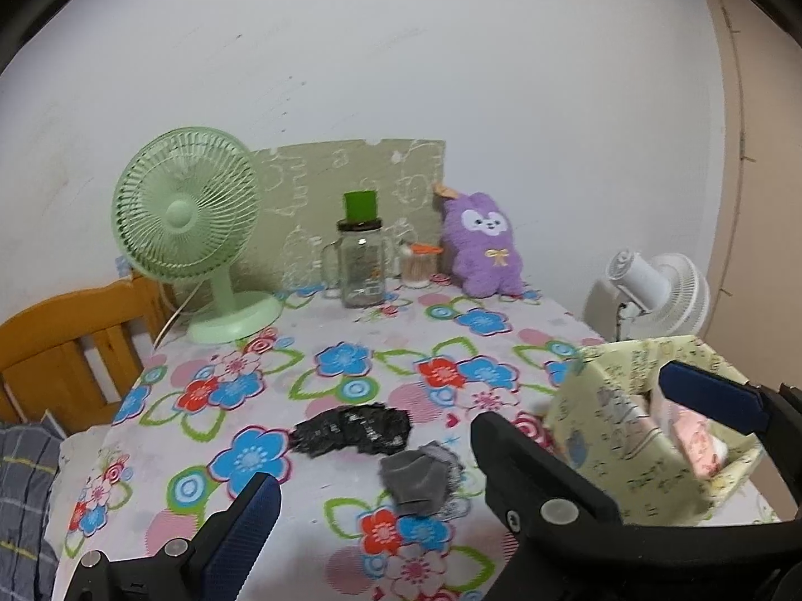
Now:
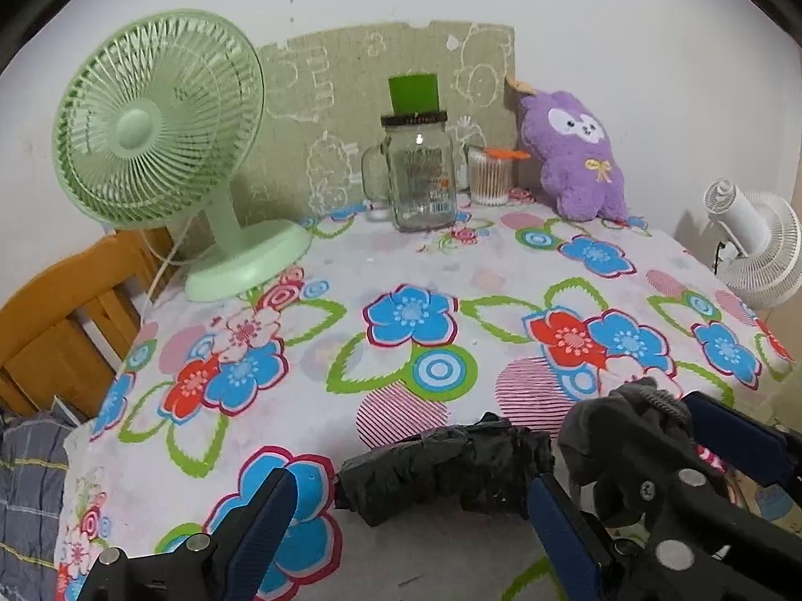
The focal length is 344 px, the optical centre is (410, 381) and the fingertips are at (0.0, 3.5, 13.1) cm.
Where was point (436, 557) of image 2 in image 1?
[343, 474]
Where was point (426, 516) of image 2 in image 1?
[339, 454]
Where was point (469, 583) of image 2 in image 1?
[360, 489]
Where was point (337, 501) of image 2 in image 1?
[291, 449]
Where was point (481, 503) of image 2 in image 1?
[368, 449]
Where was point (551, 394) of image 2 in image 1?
[422, 401]
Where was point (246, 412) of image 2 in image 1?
[237, 409]
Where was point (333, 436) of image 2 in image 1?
[291, 419]
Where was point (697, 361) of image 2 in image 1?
[540, 383]
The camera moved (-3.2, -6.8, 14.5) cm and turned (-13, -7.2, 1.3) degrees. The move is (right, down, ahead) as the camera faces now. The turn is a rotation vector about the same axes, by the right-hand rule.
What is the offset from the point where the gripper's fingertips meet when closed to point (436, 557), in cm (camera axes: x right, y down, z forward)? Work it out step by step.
Same point in image 1: (343, 474)
Lens distortion: significant, but it mostly cancels in the depth
With the camera's turn undone = (343, 474) rotated by (13, 7.2, -1.3) degrees = (390, 394)
Disparity in y = 394 - 557 = -163 px
Pixels from centre = 394 - 381 = 13 px
Depth = (focal length * move down - pixels from centre * move ahead) / disparity = (344 * (-6.8) - 13 * 14.5) / (-163) = (-2339.2 - 188.5) / (-163) = -2527.7 / (-163) = 15.5 cm
Right of the camera: about 1.3 cm
Down from the camera: about 8.8 cm
From the fingertips = (right, down, depth) - fingertips = (1.3, 8.8, 15.5) - (0.0, 3.5, 13.1) = (1.3, 5.3, 2.4) cm
If I closed now, would that point be between the fingertips? no
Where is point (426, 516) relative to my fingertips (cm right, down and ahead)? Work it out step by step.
Same point in image 1: (339, 454)
Lens distortion: small
With the camera's turn undone = (339, 454) rotated by (13, 7.2, -1.3) degrees = (385, 375)
Disparity in y = 375 - 516 = -141 px
Pixels from centre = 375 - 381 = -6 px
Depth = (focal length * move down - pixels from centre * move ahead) / disparity = (344 * (-6.8) - (-6) * 14.5) / (-141) = (-2339.2 - (-87)) / (-141) = -2252.2 / (-141) = 16.0 cm
Right of the camera: about 0.8 cm
Down from the camera: about 6.7 cm
From the fingertips = (right, down, depth) - fingertips = (0.8, 6.7, 16.0) - (0.0, 3.5, 13.1) = (0.8, 3.2, 2.9) cm
If I closed now, would that point be between the fingertips? no
